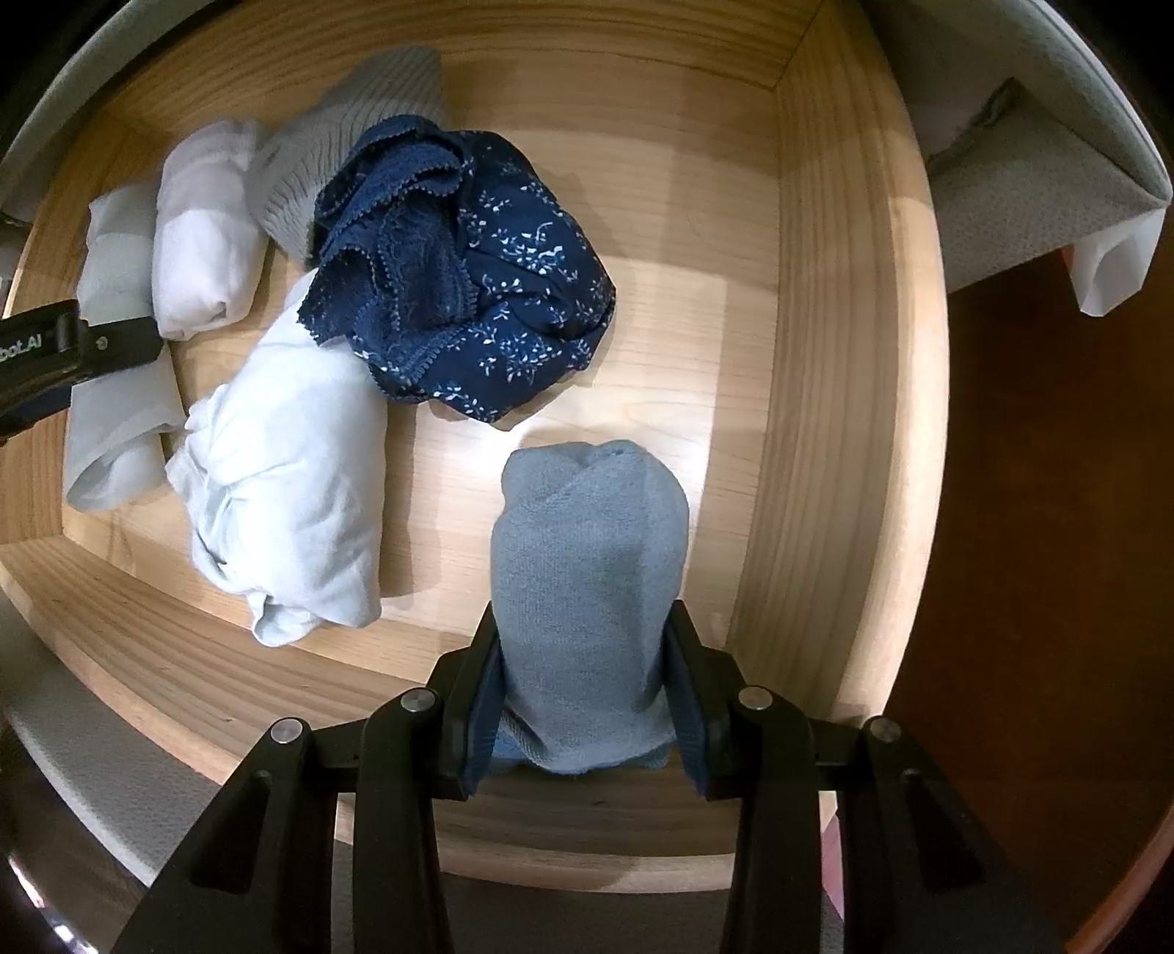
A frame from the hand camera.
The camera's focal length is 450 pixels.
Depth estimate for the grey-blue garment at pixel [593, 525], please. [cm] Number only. 9.5
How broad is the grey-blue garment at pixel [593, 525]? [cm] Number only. 3.9
